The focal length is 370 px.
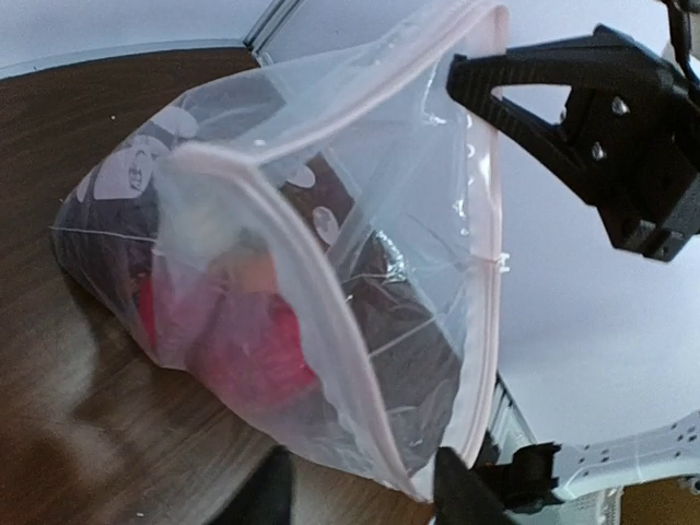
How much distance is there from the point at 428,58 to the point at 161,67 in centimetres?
43.0

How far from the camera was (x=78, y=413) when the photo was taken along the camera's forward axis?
206 millimetres

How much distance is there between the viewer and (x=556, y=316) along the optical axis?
1.711ft

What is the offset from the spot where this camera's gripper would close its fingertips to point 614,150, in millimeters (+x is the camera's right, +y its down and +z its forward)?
(94, -99, 16)

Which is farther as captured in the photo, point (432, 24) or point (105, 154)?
point (105, 154)

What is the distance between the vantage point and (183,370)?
0.914ft

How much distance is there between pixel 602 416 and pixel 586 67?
68.4cm

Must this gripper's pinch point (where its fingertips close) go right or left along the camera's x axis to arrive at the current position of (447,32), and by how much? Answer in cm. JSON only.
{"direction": "right", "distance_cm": 2.7}

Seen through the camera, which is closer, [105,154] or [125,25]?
[105,154]

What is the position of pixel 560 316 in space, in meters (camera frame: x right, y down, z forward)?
(0.316, 0.067, 0.517)

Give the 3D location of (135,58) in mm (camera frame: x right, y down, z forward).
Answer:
(-278, -267, 344)

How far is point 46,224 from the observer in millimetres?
232

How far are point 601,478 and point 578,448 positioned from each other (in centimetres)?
5.4

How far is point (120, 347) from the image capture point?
0.821ft

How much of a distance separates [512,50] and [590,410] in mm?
675

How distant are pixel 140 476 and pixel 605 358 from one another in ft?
2.108

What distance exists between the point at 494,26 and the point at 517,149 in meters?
0.378

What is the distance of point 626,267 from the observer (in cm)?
43.1

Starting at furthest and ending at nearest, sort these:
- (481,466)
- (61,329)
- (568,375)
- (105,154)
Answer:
(568,375) → (481,466) → (105,154) → (61,329)

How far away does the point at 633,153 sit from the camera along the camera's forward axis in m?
0.106

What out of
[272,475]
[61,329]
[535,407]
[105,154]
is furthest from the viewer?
[535,407]

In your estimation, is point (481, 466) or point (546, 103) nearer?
point (546, 103)

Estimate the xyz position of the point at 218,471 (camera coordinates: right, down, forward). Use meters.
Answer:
(-0.119, 0.167, 0.265)

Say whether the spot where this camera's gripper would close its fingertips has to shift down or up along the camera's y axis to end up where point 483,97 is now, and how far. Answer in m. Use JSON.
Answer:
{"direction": "up", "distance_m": 0.117}

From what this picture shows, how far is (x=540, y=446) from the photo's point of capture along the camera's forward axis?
1.311ft

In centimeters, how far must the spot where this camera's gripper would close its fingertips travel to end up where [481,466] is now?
47.8

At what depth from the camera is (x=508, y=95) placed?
16.53 inches
